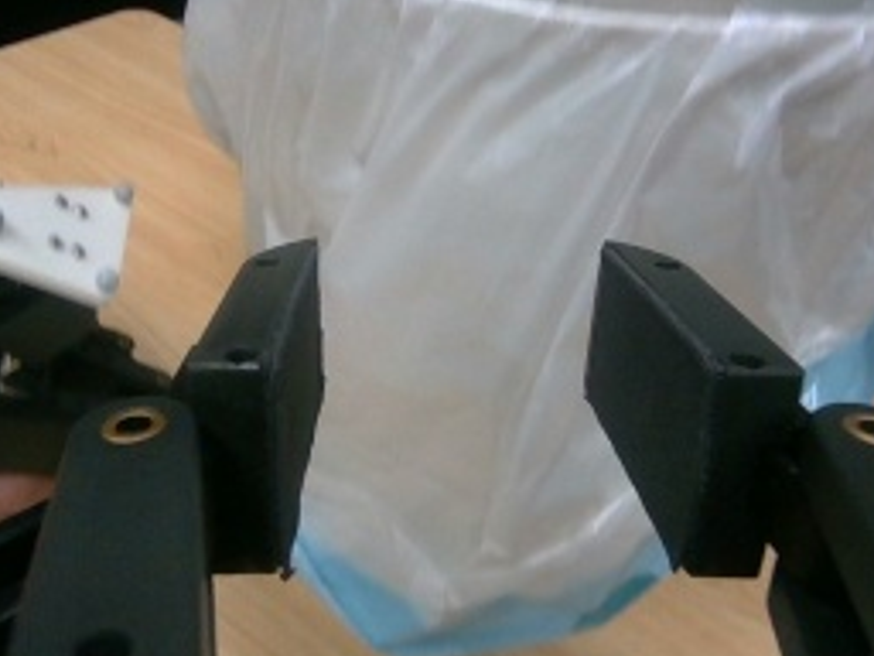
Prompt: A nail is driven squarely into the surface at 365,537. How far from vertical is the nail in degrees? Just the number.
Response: 73

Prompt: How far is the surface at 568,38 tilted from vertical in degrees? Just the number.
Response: 8

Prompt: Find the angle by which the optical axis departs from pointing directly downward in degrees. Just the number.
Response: 46

